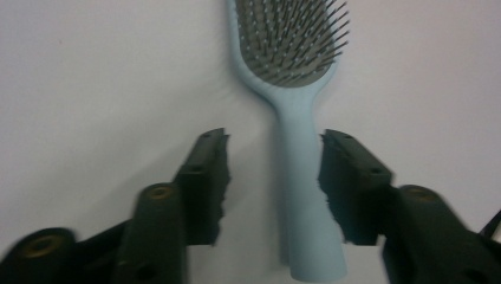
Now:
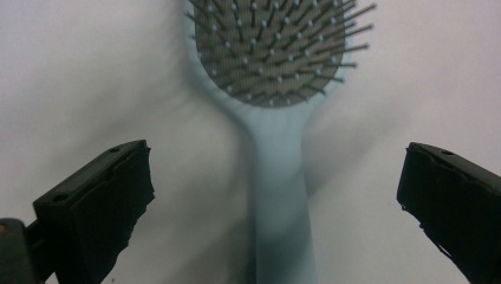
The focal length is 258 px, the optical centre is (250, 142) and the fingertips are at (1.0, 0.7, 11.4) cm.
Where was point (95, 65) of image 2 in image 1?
[167, 66]
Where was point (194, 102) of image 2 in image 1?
[236, 92]
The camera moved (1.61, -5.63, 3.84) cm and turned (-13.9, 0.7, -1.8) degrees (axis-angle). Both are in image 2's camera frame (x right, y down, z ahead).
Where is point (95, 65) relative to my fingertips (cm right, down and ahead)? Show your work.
Same point in image 1: (167, 66)
Lens distortion: small
Corrected for the turn = (167, 66) rotated by (13.9, -0.7, 1.8) degrees = (158, -12)
Parallax in y = -12 - 65 = -77 px
Pixels from centre = -12 - 142 = -154 px
Depth = (focal length * move down - pixels from centre * move ahead) / parallax = (258 * (-5.63) - (-154) * 3.84) / (-77) = (-1452.54 - (-591.36)) / (-77) = -861.18 / (-77) = 11.2 cm
Right of the camera = (x - centre x) * depth / focal length = (95 - 250) * 11.2 / 258 = -6.7 cm
Down from the camera = (y - centre y) * depth / focal length = (65 - 142) * 11.2 / 258 = -3.3 cm
Offset = (right, down, depth) - fingertips = (-6.7, -3.3, 11.2) - (1.0, 0.7, 11.4) = (-7.7, -4.0, -0.2) cm
Between the fingers? no
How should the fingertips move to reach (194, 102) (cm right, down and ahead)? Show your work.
Same point in image 1: (236, 92)
Lens distortion: small
Corrected for the turn = (236, 92) rotated by (13.9, -0.7, 1.8) degrees = (234, 22)
Parallax in y = 22 - 102 = -80 px
Pixels from centre = 22 - 142 = -120 px
Depth = (focal length * move down - pixels from centre * move ahead) / parallax = (258 * (-5.63) - (-120) * 3.84) / (-80) = (-1452.54 - (-460.8)) / (-80) = -991.74 / (-80) = 12.4 cm
Right of the camera = (x - centre x) * depth / focal length = (194 - 250) * 12.4 / 258 = -2.7 cm
Down from the camera = (y - centre y) * depth / focal length = (102 - 142) * 12.4 / 258 = -1.9 cm
Offset = (right, down, depth) - fingertips = (-2.7, -1.9, 12.4) - (1.0, 0.7, 11.4) = (-3.7, -2.6, 1.0) cm
Between the fingers? no
